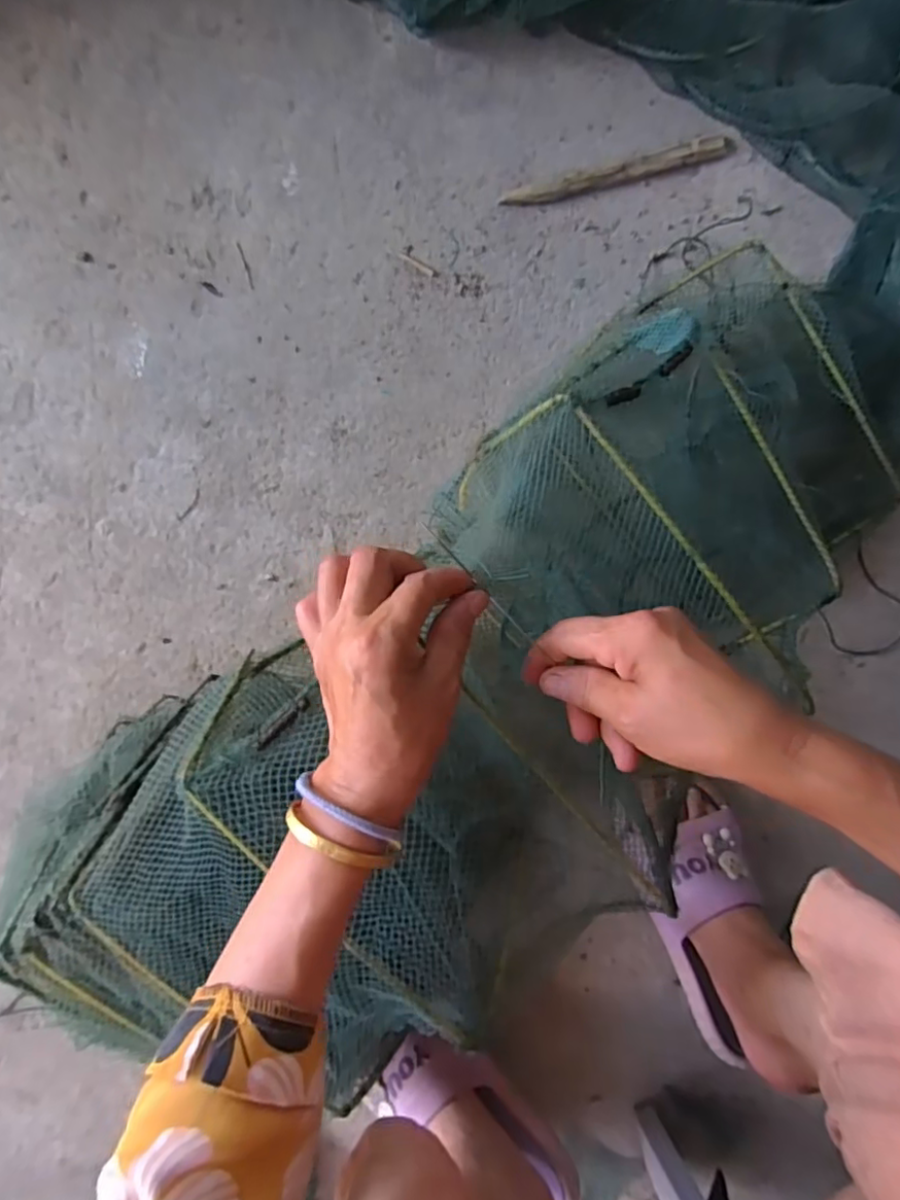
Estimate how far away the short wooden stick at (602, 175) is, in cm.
54.4
